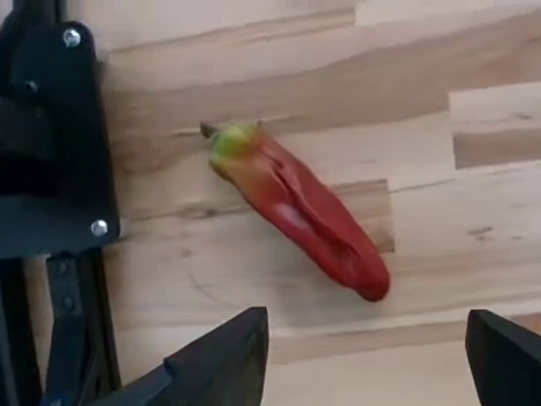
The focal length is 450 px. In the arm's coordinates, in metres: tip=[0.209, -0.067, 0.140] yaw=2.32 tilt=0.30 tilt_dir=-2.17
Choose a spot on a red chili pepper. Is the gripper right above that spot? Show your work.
Red chili pepper: at (272, 178)
Where the gripper would land: (372, 272)
Gap right in the picture ~ -0.054 m
Gap up in the picture ~ 0.051 m
Picture right, in the arm's axes = (cos(yaw), sin(yaw)) = (cos(2.32), sin(2.32)) = (-0.681, 0.732)
Picture up, in the arm's axes = (-sin(yaw), cos(yaw)) = (-0.732, -0.681)
Move = gap right * picture right + gap up * picture up = -0.054 * (-0.681, 0.732) + 0.051 * (-0.732, -0.681) = (-0.001, -0.074) m
Goal = tip + move = (0.209, -0.067) + (-0.001, -0.074) = (0.208, -0.141) m
Distance to move = sqrt((-0.001)**2 + (-0.074)**2) = 0.074 m
Lined up (within 0.02 m)? 0.074 >= 0.02, so no
